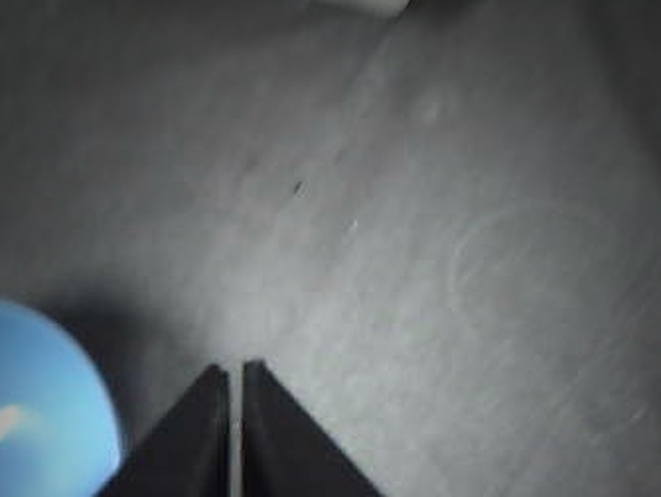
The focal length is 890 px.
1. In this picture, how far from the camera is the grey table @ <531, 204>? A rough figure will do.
The depth is 348 mm.
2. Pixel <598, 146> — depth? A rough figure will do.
Its depth is about 352 mm.
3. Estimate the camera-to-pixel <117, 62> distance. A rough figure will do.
About 402 mm from the camera.
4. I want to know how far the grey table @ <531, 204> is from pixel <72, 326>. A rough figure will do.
I get 189 mm.
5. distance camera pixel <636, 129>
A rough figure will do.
Estimated at 353 mm.
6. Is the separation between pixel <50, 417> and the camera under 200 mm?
No.
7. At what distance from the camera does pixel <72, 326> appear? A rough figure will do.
It's about 361 mm away.
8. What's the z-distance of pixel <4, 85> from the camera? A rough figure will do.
It's about 408 mm away.
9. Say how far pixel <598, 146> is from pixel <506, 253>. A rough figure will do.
About 56 mm apart.
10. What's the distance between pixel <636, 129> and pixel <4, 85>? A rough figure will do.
They're about 278 mm apart.
